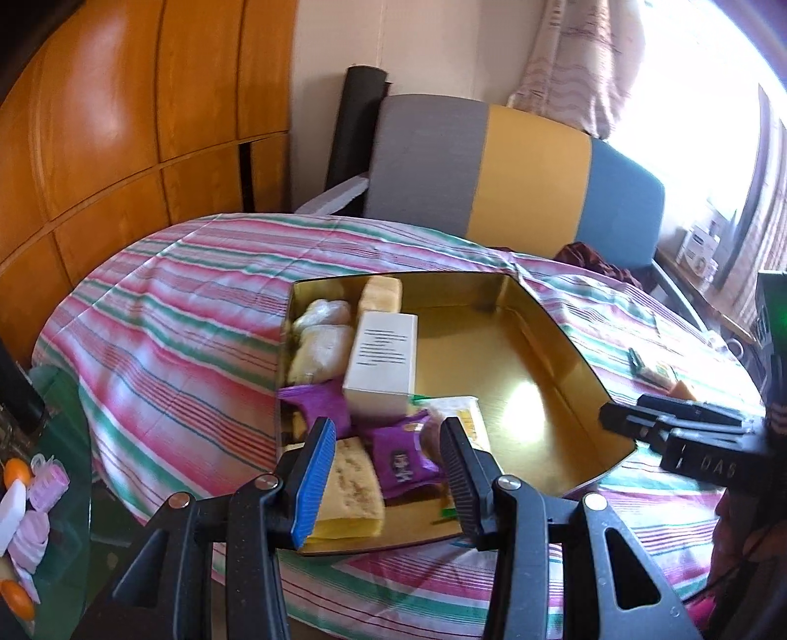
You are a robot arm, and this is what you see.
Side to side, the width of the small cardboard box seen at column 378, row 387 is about 5 centimeters.
